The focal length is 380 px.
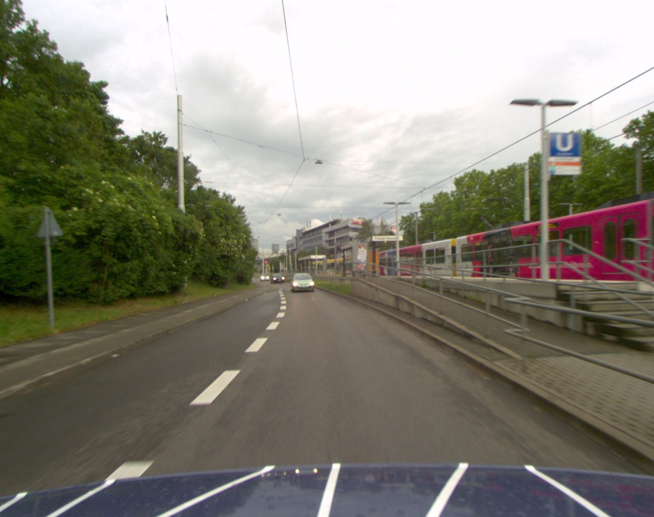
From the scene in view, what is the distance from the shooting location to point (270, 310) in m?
16.4

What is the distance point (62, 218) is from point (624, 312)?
47.6 ft

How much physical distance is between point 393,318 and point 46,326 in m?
9.53

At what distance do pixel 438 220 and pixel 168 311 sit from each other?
55.6 meters

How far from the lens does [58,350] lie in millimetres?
8366

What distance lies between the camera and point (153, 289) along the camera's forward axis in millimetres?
18013

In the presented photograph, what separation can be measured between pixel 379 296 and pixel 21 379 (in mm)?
11647

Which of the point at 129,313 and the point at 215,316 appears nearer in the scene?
the point at 129,313

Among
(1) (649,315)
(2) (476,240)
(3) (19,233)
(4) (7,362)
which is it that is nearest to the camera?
(1) (649,315)

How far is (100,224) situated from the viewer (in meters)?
12.3

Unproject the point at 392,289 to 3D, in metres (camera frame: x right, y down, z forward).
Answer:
(2.72, 1.32, 15.46)

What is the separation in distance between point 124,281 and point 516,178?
5314 cm

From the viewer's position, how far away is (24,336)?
893cm

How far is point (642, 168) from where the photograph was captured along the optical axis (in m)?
33.2

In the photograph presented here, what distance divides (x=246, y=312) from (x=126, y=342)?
293 inches

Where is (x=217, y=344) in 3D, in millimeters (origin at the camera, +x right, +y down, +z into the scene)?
(-2663, 2110, 9192)

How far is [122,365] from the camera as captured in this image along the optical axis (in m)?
7.45

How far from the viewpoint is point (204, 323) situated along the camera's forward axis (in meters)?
13.4

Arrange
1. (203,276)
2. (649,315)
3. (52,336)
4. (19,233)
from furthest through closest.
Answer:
(203,276), (19,233), (52,336), (649,315)

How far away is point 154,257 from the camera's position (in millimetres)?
16965

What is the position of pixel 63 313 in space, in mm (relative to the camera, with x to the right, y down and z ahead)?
(-8312, 1762, 12047)

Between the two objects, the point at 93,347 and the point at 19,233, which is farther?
the point at 19,233
